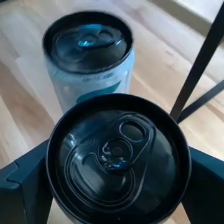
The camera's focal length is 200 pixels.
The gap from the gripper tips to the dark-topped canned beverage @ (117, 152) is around 0.028 meters.
